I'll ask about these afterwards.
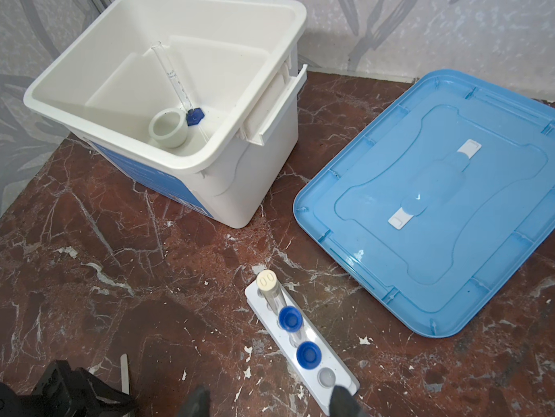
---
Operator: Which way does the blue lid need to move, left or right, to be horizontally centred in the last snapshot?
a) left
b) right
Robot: a
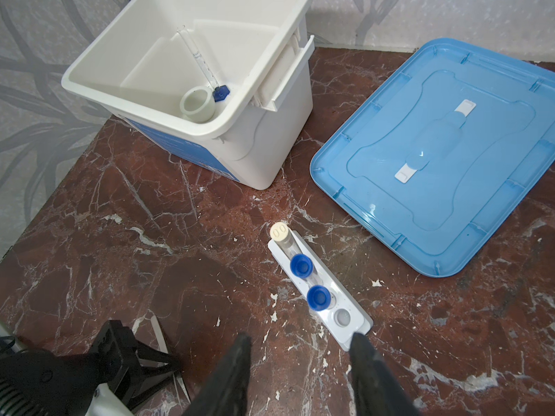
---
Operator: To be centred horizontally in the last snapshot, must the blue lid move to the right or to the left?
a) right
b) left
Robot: b
